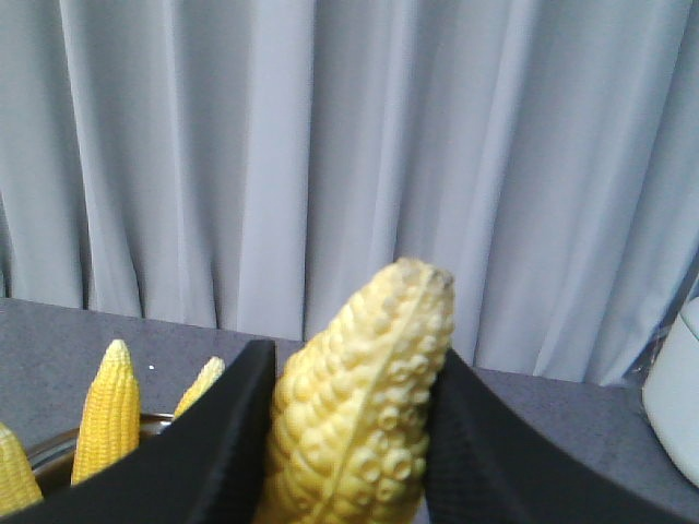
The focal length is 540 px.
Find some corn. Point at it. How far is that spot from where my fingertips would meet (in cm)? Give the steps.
Where the fingertips would meet: pixel (349, 381), depth ~ 12.0 cm
Corn: pixel (347, 441), depth ~ 10.2 cm
Forward = object depth - fingertip depth = 10.2 - 12.0 = -1.8 cm
Right of the fingertips ~ 0.0 cm
Down from the fingertips ~ 0.7 cm
Straight-line distance = sqrt(forward**2 + right**2 + down**2) = sqrt((-1.8)**2 + 0.0**2 + 0.7**2) = 1.9 cm
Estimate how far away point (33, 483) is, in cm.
41.7
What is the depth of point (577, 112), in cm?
62.8
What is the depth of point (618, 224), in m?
0.677
